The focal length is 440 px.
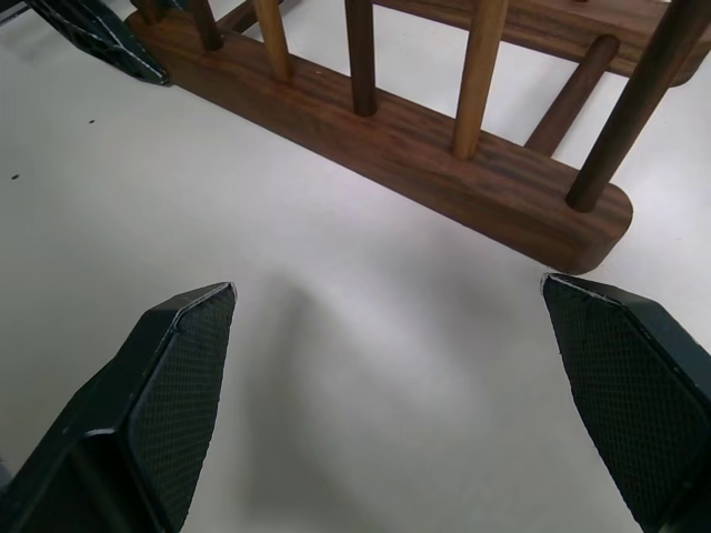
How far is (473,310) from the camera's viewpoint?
133 millimetres

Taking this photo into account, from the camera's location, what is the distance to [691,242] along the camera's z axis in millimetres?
137

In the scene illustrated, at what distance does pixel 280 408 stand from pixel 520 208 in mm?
92

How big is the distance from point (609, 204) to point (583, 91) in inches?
2.61

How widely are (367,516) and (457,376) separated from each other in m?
0.043

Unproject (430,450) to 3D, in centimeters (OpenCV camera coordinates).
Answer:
(2.1, 4.8, 11.5)

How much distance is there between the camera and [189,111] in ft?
0.646

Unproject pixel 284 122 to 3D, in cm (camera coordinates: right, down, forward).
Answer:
(-2.6, -5.7, 17.2)

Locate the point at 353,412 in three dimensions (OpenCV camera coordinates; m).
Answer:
(0.001, 0.041, 0.122)

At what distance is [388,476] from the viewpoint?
113 millimetres

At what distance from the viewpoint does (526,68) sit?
19.0 cm

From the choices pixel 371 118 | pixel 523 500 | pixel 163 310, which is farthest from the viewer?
pixel 371 118

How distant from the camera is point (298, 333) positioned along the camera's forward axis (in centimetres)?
13.5

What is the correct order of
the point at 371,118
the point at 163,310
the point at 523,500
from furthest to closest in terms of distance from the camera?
1. the point at 371,118
2. the point at 523,500
3. the point at 163,310

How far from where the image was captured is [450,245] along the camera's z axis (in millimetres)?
146

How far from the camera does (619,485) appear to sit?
7.3 cm

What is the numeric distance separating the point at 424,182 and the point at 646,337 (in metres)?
0.091

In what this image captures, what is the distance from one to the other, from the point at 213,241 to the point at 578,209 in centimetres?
11.9

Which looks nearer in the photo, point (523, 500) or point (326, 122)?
point (523, 500)

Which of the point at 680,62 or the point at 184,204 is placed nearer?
the point at 680,62

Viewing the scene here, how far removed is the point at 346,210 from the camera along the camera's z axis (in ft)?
0.521

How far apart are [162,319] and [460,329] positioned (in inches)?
3.43
